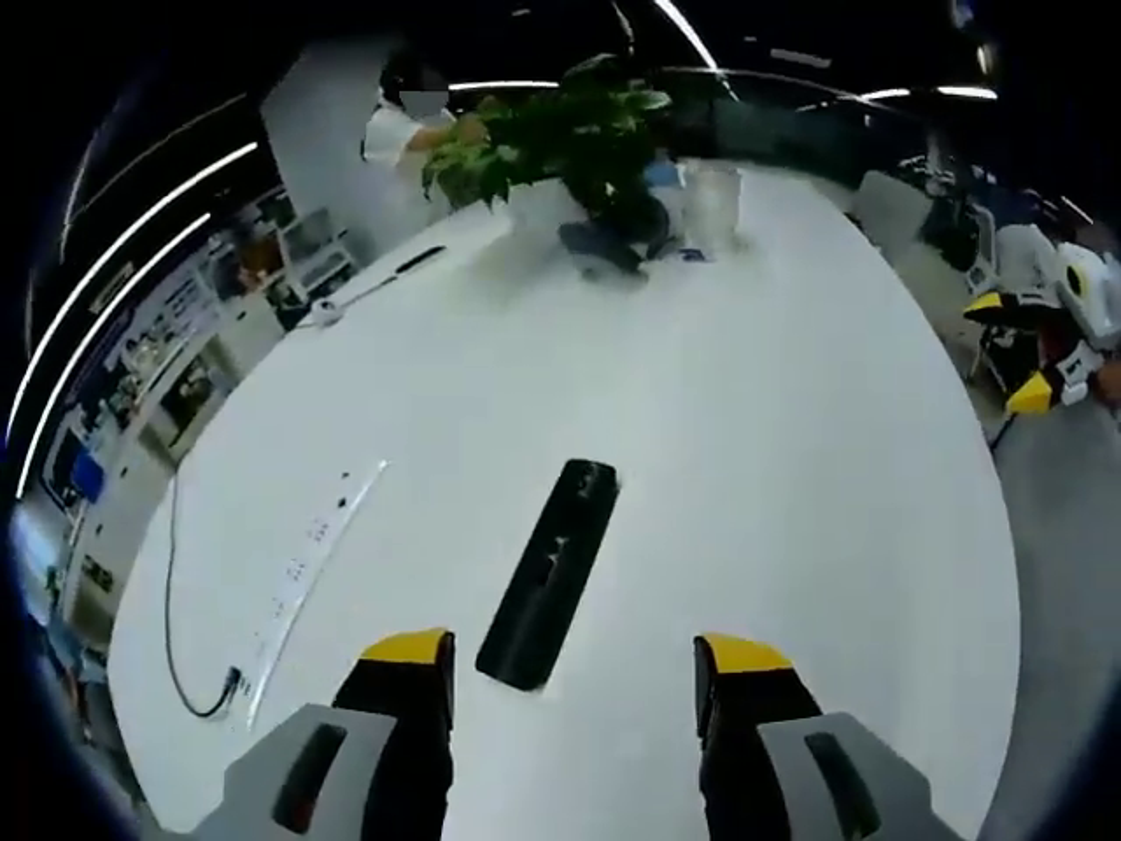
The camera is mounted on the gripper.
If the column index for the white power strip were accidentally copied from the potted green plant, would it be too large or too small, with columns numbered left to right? too large
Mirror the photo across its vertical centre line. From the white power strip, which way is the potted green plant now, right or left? left
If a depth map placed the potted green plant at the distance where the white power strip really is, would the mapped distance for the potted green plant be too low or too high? too low
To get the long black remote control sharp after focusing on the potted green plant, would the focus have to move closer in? yes
